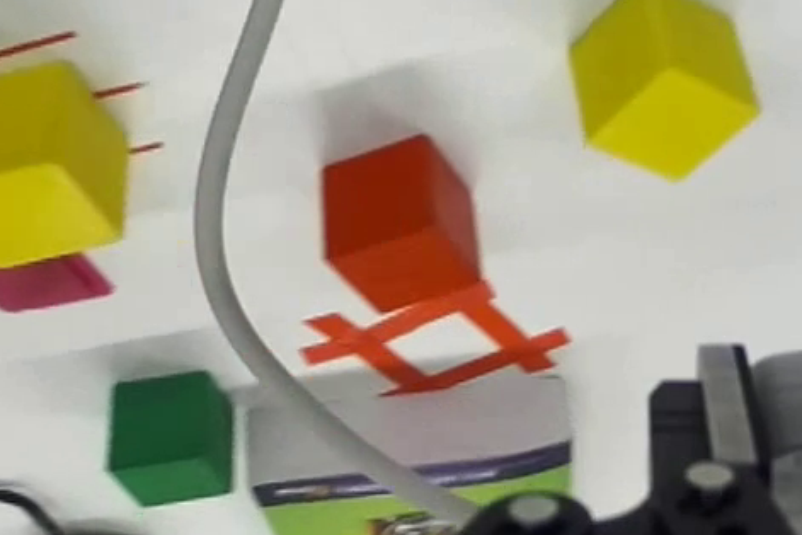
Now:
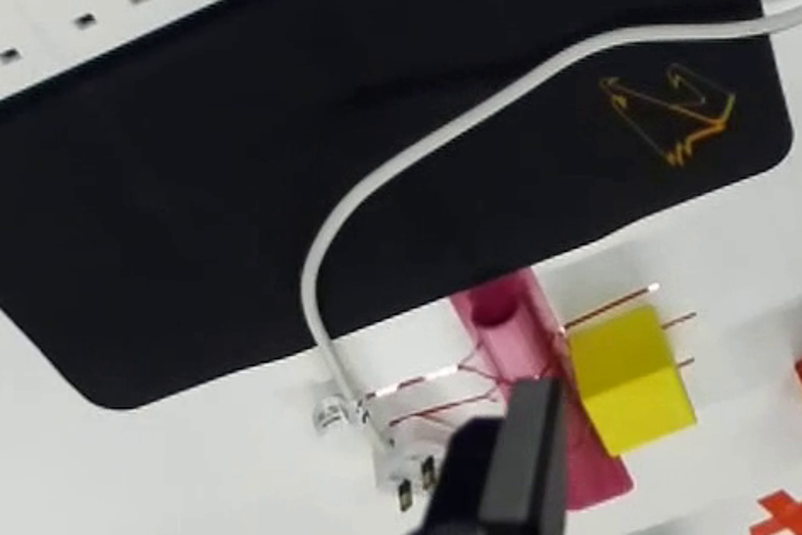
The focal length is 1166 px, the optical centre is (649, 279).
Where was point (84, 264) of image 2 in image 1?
out of view
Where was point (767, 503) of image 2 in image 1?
[318, 325]
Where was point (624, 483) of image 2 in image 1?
[95, 284]
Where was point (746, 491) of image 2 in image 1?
[283, 309]
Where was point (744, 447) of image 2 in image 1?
[268, 260]
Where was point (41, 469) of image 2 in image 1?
out of view
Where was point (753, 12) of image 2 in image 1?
out of view
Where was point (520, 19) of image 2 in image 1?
out of view
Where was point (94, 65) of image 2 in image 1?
out of view
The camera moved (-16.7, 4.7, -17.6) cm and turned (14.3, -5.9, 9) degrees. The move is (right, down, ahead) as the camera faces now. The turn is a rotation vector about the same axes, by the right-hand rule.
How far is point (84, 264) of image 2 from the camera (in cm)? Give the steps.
In image 1: out of view, so can't triangulate
Depth by eye ≈ 52.5 cm
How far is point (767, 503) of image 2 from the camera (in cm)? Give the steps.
In image 1: (318, 325)
Lens distortion: small
Without the rotation = (318, 325) rotated by (-14.3, 5.9, -9) degrees = (467, 664)
Parallax in x = 467 - 767 = -300 px
Pixels from centre = 467 - 649 = -182 px
Depth = (focal length · move right - pixels from centre · move ahead) / parallax = (1166 · (-16.7) - (-182) · (-17.6)) / (-300) = (-19472.2 - 3203.2) / (-300) = -22675.4 / (-300) = 75.6 cm
